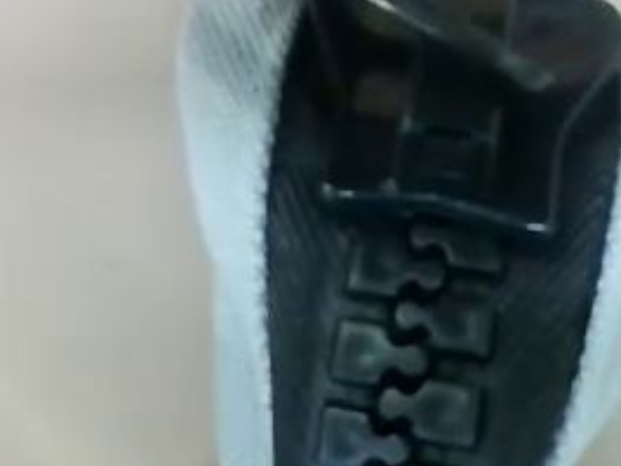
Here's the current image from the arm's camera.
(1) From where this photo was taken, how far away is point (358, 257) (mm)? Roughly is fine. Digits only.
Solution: 76
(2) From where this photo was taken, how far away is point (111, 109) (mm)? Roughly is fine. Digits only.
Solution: 170
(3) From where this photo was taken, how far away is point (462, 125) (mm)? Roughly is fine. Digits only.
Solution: 77
